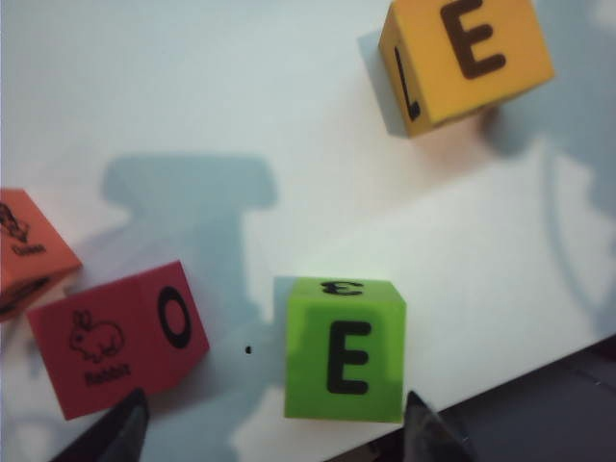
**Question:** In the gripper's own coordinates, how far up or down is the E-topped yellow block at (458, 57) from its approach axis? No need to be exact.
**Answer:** 56 mm up

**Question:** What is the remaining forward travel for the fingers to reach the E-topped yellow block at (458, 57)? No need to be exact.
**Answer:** 118 mm

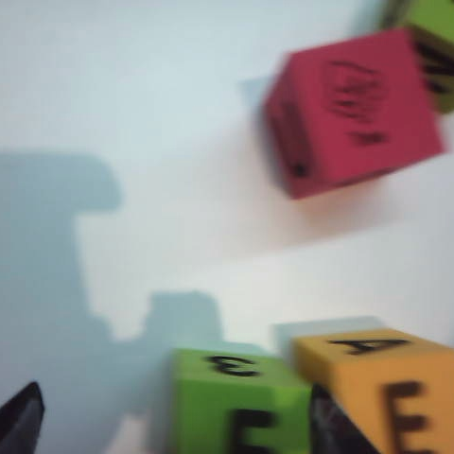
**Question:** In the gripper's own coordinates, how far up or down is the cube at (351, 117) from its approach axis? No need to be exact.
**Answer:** 37 mm up

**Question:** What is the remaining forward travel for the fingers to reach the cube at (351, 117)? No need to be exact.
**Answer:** 97 mm

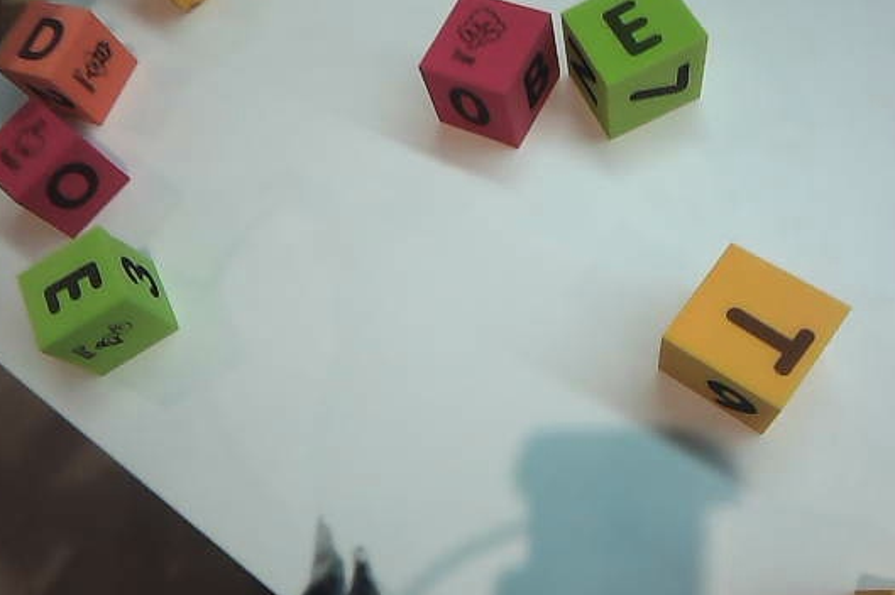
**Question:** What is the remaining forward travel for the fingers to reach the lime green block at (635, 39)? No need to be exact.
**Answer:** 311 mm

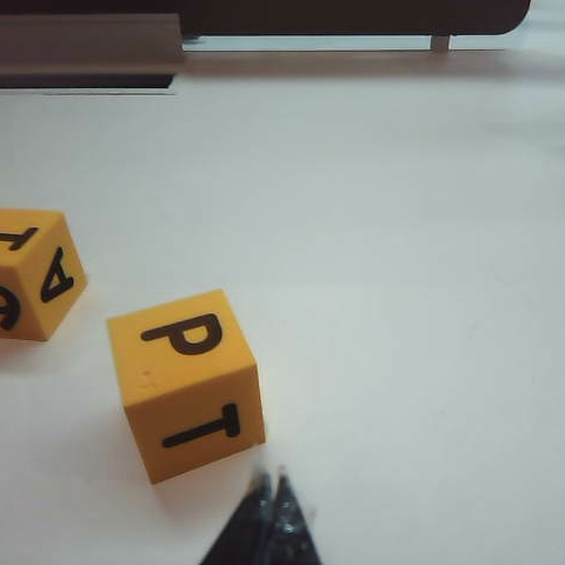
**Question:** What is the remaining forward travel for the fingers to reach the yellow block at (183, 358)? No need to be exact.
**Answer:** 100 mm

